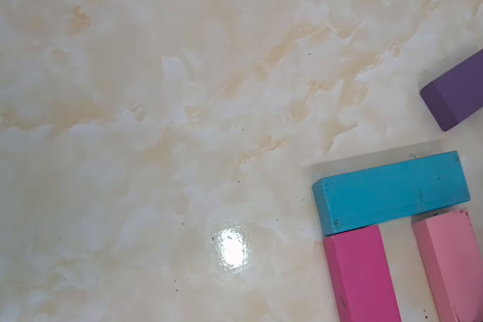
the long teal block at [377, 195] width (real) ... 29 millimeters
